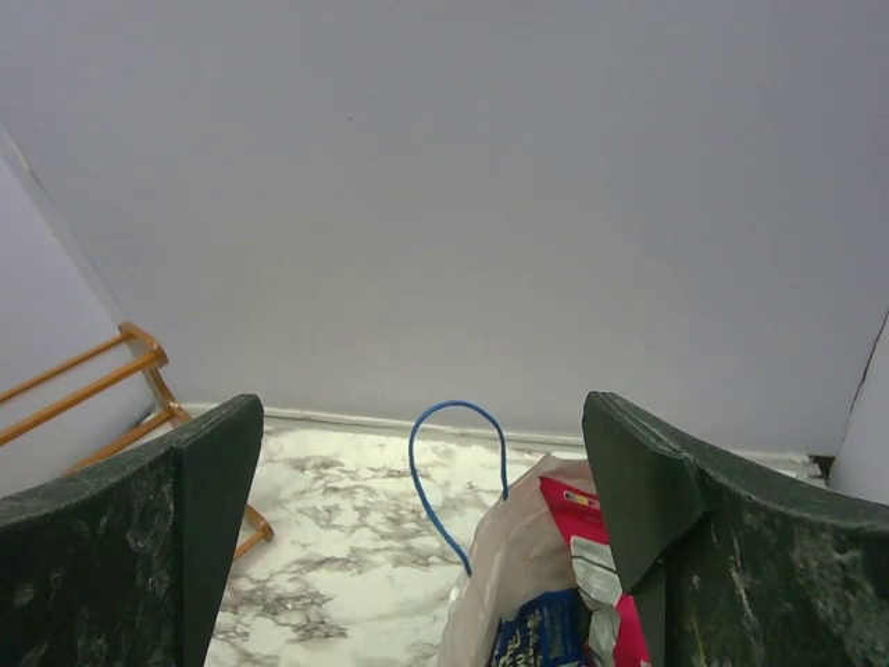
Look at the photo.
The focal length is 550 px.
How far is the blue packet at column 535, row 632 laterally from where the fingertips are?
Should be 3.5 inches to the right.
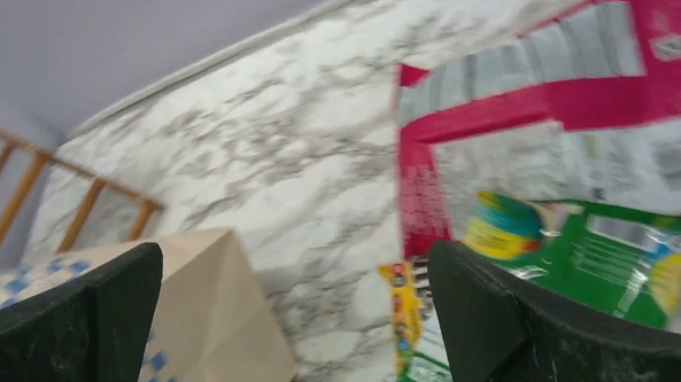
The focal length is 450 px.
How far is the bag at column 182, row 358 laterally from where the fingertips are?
Should be 3.5 inches to the left.
